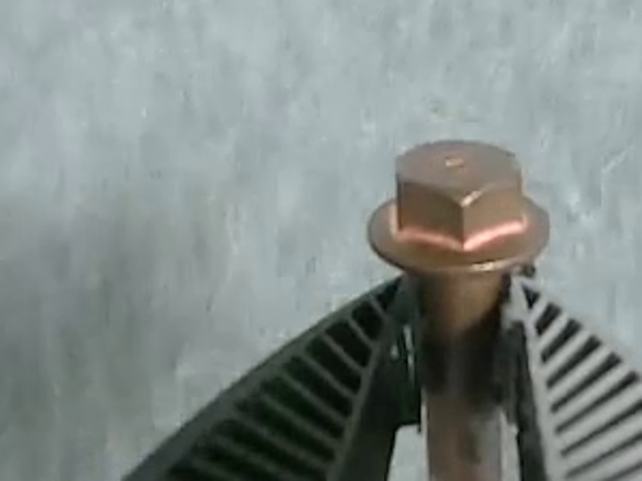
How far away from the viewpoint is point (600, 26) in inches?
10.56

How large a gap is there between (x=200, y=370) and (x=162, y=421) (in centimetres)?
1.6

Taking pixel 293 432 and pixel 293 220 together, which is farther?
pixel 293 220

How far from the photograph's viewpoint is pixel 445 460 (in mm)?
130

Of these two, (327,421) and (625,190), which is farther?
(625,190)

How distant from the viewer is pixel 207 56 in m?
0.29

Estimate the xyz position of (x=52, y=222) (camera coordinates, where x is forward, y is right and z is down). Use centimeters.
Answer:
(28.6, -7.4, -0.6)

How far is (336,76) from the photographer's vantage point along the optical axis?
28.1cm

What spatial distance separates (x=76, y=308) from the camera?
0.28 meters

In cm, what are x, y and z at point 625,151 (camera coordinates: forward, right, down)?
(25.6, 8.3, -2.4)

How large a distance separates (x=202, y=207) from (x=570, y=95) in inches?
4.23

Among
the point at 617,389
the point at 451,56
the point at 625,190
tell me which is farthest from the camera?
the point at 451,56

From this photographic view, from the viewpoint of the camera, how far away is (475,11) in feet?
0.91

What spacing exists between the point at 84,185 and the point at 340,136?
7.4 centimetres

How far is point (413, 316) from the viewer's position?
0.413 ft

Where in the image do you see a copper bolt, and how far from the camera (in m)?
(460, 217), 0.111 m

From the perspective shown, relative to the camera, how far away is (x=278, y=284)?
0.27 meters

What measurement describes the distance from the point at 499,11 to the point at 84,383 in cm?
15.3
